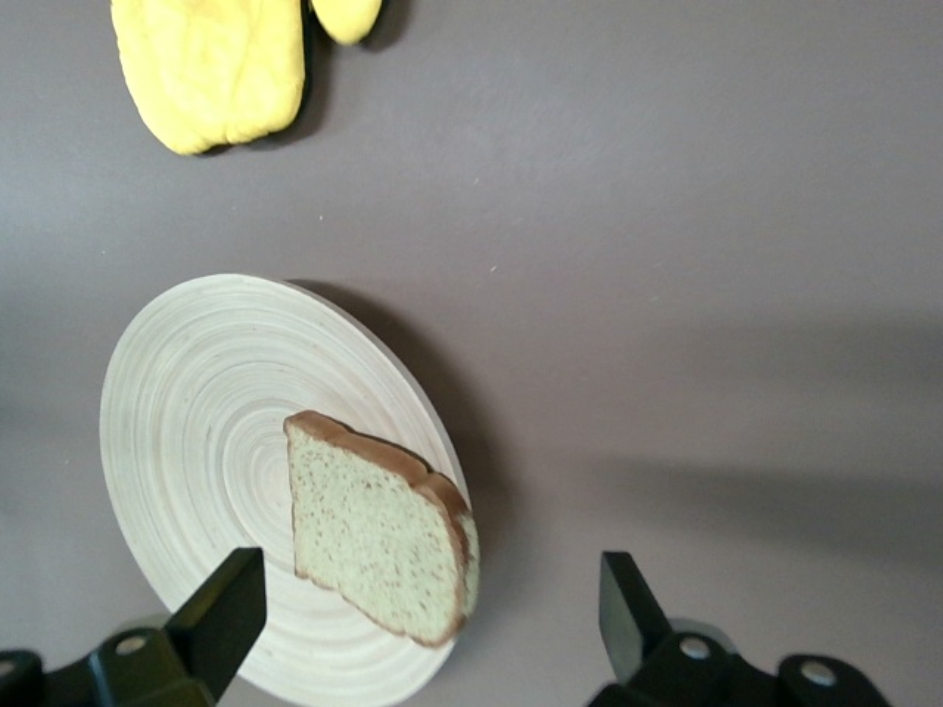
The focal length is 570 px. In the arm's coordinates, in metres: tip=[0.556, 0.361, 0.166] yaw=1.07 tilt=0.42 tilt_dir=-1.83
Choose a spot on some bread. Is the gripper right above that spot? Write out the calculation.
Bread: at (380, 523)
Going straight down, the gripper lands at: (571, 406)
Error right in the picture ≈ -0.097 m
Error up in the picture ≈ -0.067 m
Picture right, in the arm's axes = (cos(yaw), sin(yaw)) = (cos(1.07), sin(1.07)) = (0.480, 0.877)
Picture up, in the arm's axes = (-sin(yaw), cos(yaw)) = (-0.877, 0.480)
Move = error right × picture right + error up × picture up = -0.097 × (0.480, 0.877) + (-0.067) × (-0.877, 0.480) = (0.012, -0.117) m
New position = tip + move = (0.556, 0.361) + (0.012, -0.117) = (0.568, 0.244) m
Length of the move = √(0.012² + (-0.117)²) = 0.118 m
Lined up (within 0.02 m)? 0.118 ≥ 0.02, so no
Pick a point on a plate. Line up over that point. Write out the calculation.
Plate: at (227, 354)
Going straight down, the gripper lands at: (571, 406)
Error right in the picture ≈ -0.220 m
Error up in the picture ≈ 0.017 m
Picture right, in the arm's axes = (cos(yaw), sin(yaw)) = (cos(1.07), sin(1.07)) = (0.480, 0.877)
Picture up, in the arm's axes = (-sin(yaw), cos(yaw)) = (-0.877, 0.480)
Move = error right × picture right + error up × picture up = -0.220 × (0.480, 0.877) + 0.017 × (-0.877, 0.480) = (-0.121, -0.185) m
New position = tip + move = (0.556, 0.361) + (-0.121, -0.185) = (0.435, 0.176) m
Length of the move = √((-0.121)² + (-0.185)²) = 0.221 m
Lined up already (within 0.02 m)? 0.221 ≥ 0.02, so no
